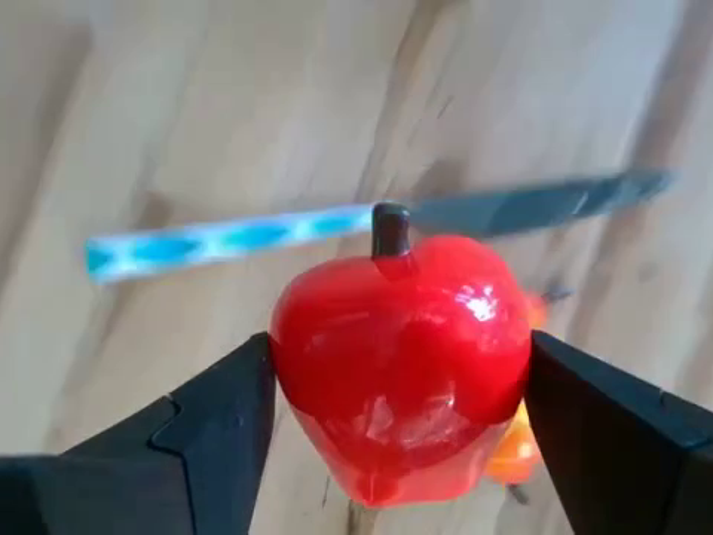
The distance between the camera and the knife comes out to 18.8 centimeters.
Measured from the fingertips, the red toy apple is 2.7 centimeters away.
Relative to where the gripper currently aims, the knife lies 3.8 centimeters to the right and 0.9 centimeters up.
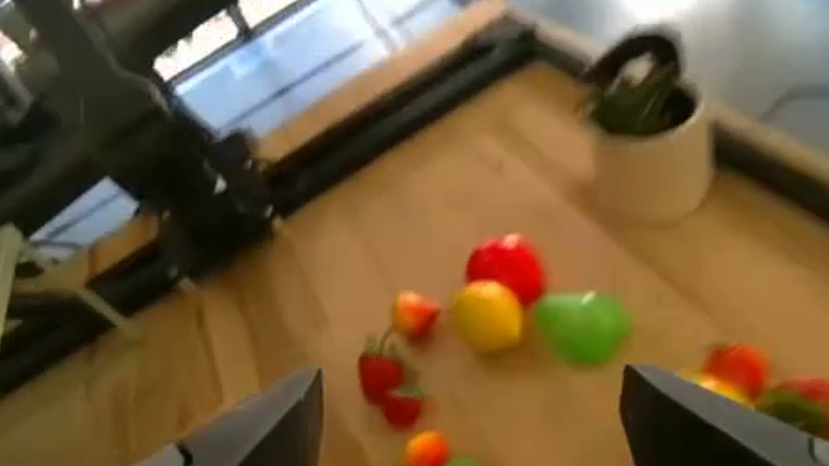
The distance between the camera and the small orange toy fruit located at column 428, row 450 comes out to 34.6 centimeters.
Relative to where the gripper currently aims, the small orange toy fruit located at column 428, row 450 lies 1.0 centimeters to the left and 15.7 centimeters down.
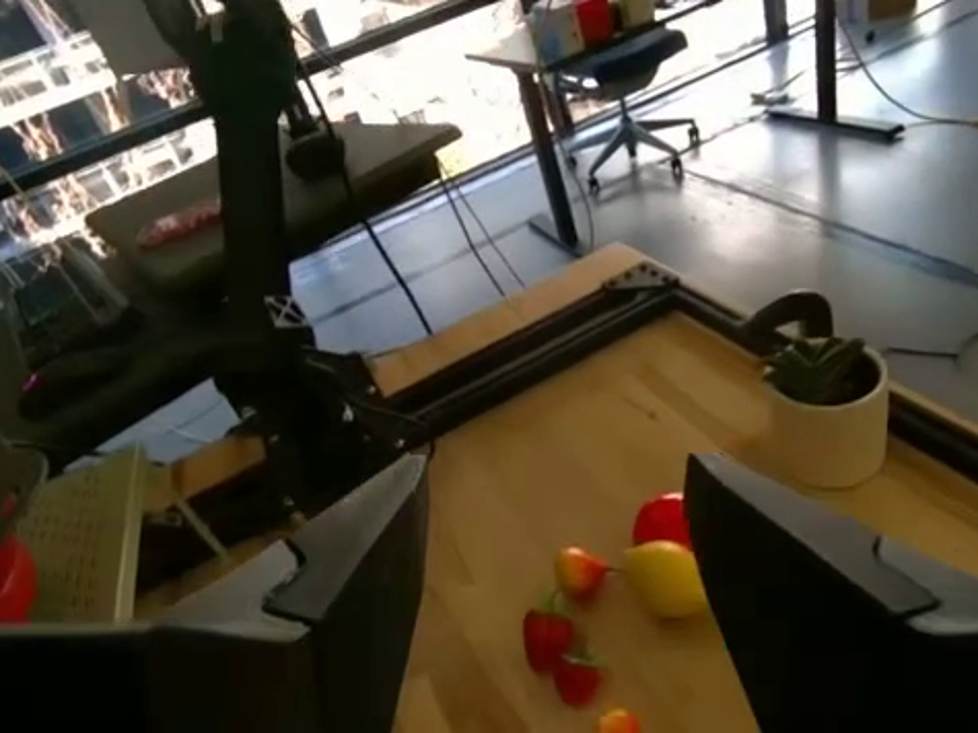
The distance between the camera and the yellow fruit comes out to 39.9 centimeters.
Relative to where the gripper currently aims, the yellow fruit lies 8.4 centimeters to the right and 20.6 centimeters down.
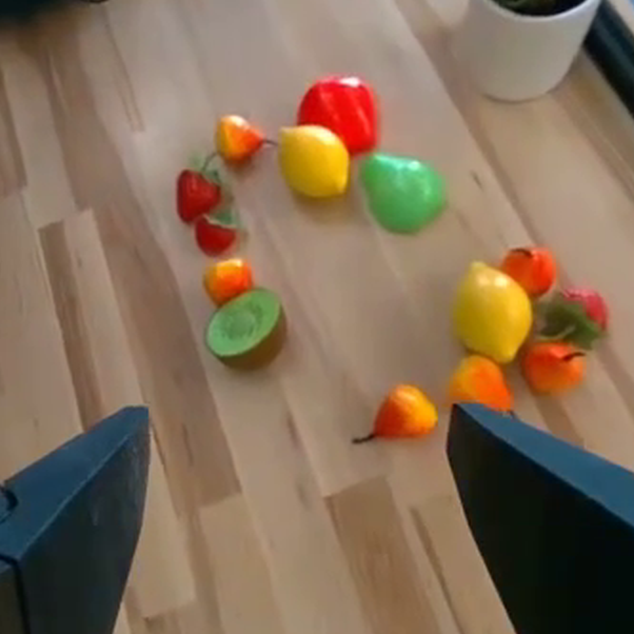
The distance between the camera and the yellow lemon located at column 313, row 157 comes out to 39.4 centimeters.
Relative to where the gripper currently aims, the yellow lemon located at column 313, row 157 lies 2.8 centimeters to the right and 1.5 centimeters up.
